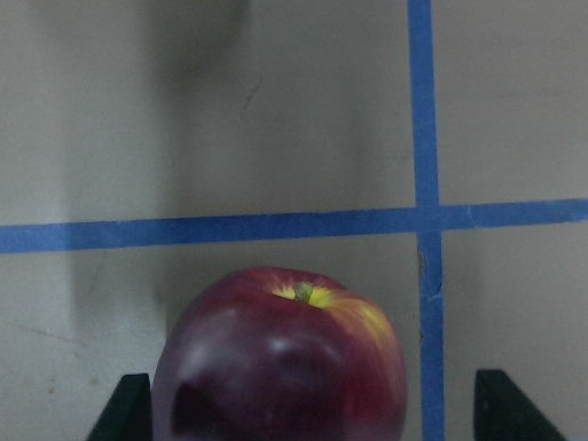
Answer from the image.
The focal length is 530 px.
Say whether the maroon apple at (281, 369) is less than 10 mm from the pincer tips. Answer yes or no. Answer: No
